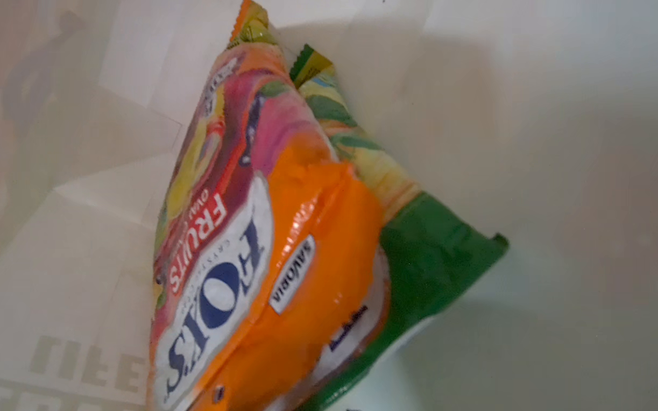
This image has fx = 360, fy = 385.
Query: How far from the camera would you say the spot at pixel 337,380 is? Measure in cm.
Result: 9cm
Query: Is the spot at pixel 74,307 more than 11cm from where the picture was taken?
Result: yes
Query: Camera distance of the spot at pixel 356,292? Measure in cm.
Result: 9cm
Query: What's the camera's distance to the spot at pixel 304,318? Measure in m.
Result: 0.09m
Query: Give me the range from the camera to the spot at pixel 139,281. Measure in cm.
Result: 20cm
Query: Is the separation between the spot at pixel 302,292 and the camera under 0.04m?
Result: no
